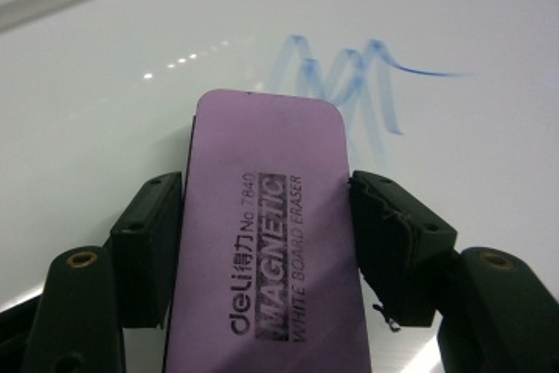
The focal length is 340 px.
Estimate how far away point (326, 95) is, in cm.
15.4
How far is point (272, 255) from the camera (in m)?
0.08
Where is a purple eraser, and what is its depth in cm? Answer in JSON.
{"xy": [267, 316], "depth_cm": 7.5}
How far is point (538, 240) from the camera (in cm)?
13.0
